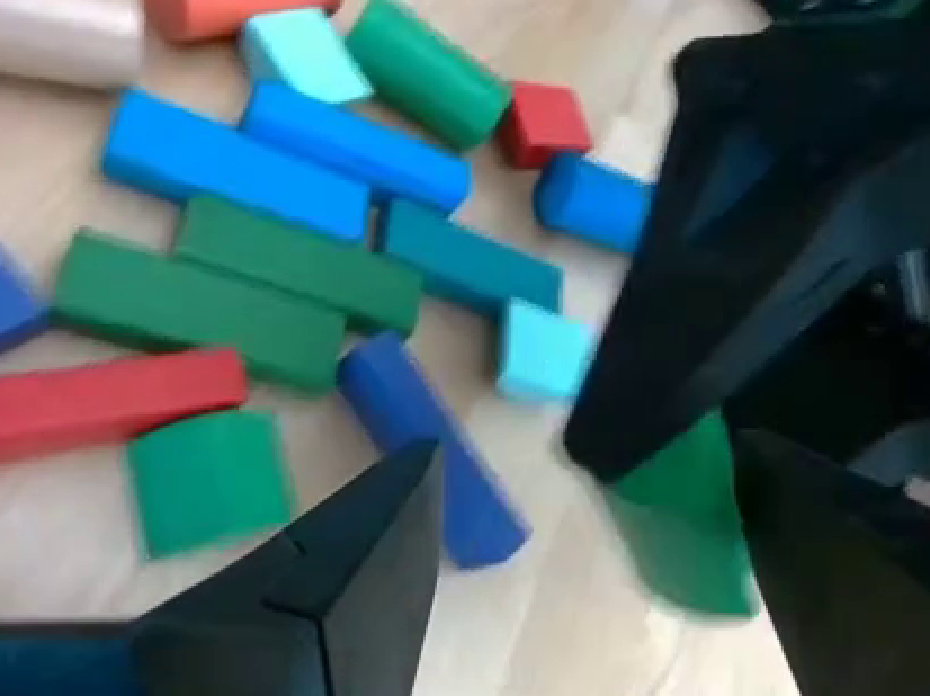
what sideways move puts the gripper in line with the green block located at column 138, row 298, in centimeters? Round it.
Roughly 11 centimeters left for the green block located at column 138, row 298.
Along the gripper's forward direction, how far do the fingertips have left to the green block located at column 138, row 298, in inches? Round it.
3 inches forward.
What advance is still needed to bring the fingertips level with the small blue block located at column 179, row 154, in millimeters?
116 millimeters more.
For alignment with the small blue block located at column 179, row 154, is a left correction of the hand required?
Yes
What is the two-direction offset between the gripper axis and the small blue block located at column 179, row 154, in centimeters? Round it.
To center the small blue block located at column 179, row 154 on the tool axis, the gripper moves 11 centimeters left and 3 centimeters up.
